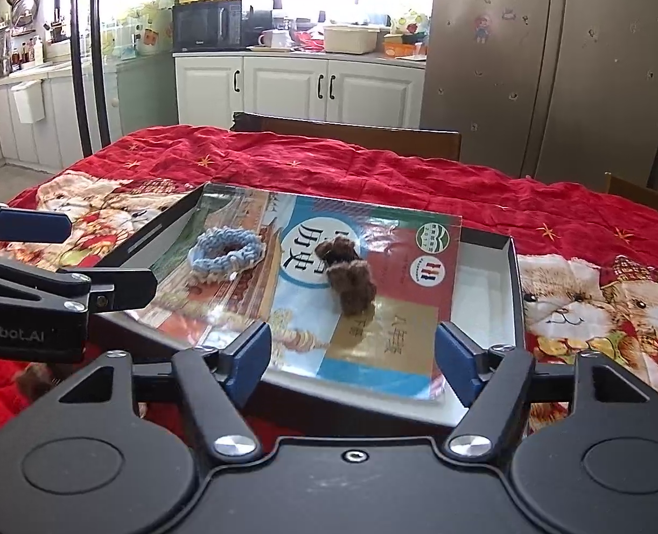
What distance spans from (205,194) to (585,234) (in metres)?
0.434

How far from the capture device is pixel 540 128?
1165 mm

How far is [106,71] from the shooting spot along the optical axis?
5.227ft

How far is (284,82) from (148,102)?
0.851m

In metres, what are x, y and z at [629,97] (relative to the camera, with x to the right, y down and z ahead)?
(1.011, -0.552, 0.979)

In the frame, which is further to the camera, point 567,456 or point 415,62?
point 415,62

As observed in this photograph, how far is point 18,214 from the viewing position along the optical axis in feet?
0.549

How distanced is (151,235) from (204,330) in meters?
0.121

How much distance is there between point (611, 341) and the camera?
0.272 m

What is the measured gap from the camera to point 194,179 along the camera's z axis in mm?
505

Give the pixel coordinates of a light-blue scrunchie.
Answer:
(225, 252)

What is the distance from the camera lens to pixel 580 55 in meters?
0.978

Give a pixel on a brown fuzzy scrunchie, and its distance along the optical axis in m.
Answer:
[349, 280], 0.285 m

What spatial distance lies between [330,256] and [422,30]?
1702 millimetres

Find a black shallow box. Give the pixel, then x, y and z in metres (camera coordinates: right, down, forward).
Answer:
(515,280), at (0.146, 0.013, 0.294)

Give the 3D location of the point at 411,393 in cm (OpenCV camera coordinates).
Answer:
(5.1, 8.0, 24.0)

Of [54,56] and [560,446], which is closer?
[560,446]

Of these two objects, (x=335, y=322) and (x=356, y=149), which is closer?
(x=335, y=322)

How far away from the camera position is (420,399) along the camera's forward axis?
0.236 meters

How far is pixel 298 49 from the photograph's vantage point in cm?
168.3
